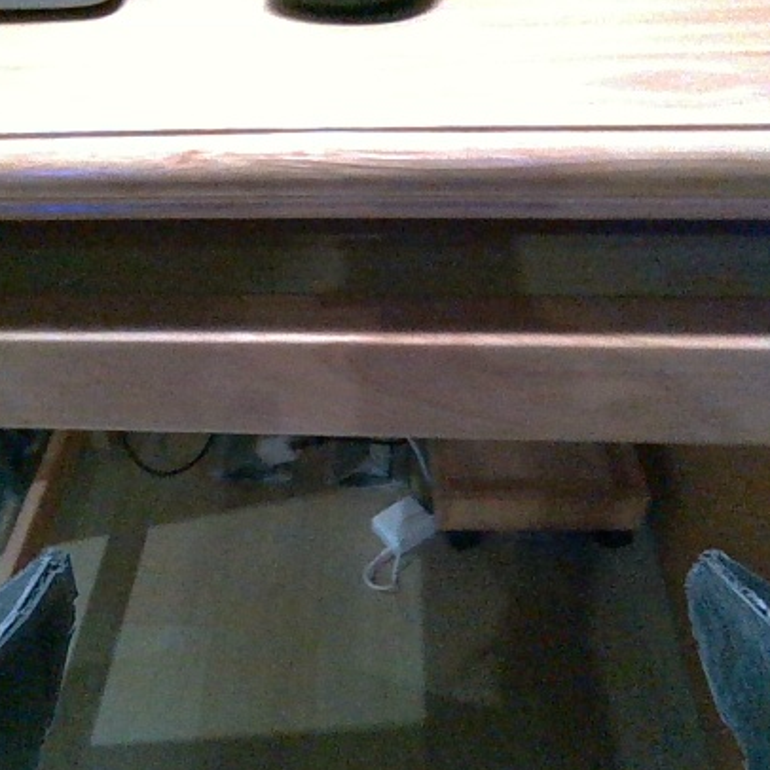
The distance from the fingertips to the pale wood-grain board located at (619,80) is 6.5 in.
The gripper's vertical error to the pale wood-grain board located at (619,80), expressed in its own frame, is 1.8 in up.
